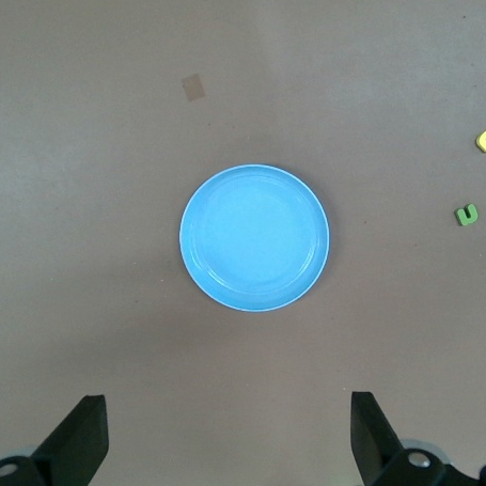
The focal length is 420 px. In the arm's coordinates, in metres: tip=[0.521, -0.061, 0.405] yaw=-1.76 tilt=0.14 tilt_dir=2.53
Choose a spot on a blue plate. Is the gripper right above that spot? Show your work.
Blue plate: at (255, 232)
Where the gripper would land: (267, 227)
Offset right in the image ≈ -0.016 m
Offset up in the image ≈ -0.007 m
Image right, in the arm's axes = (cos(yaw), sin(yaw)) = (cos(-1.76), sin(-1.76)) = (-0.188, -0.982)
Image up, in the arm's axes = (-sin(yaw), cos(yaw)) = (0.982, -0.188)
Move = offset right × image right + offset up × image up = -0.016 × (-0.188, -0.982) + (-0.007) × (0.982, -0.188) = (-0.004, 0.017) m
Target = tip + move = (0.521, -0.061) + (-0.004, 0.017) = (0.517, -0.044) m
Distance to move = √((-0.004)² + 0.017²) = 0.017 m
Lined up (within 0.02 m)? 0.017 < 0.02, so yes
